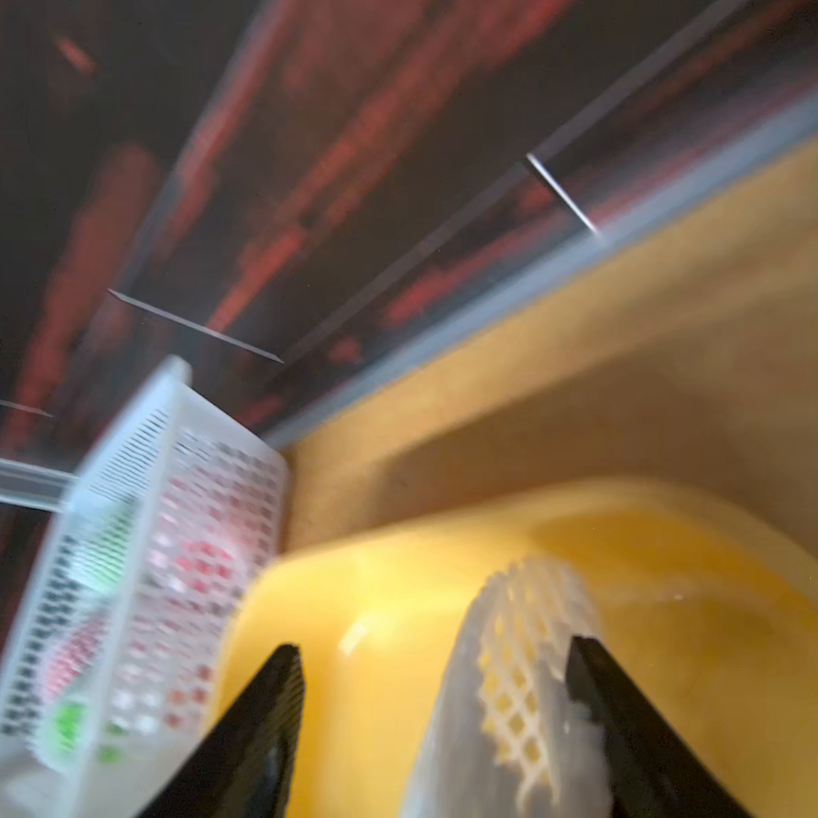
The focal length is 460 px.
### Left or right in the image: which way should the white basket at column 174, row 455 be moved to line up with the gripper?
right

### To get to the white basket at column 174, row 455 in this view, which way must the yellow tub at column 769, row 666 slide, left or right?
left

### In terms of distance from the camera, is the yellow tub at column 769, row 666 closer or farther than the white basket at column 174, row 455?
closer

### Assuming the yellow tub at column 769, row 666 stays put, should the white basket at column 174, row 455 be carried down or up in the picture to reach it?
down

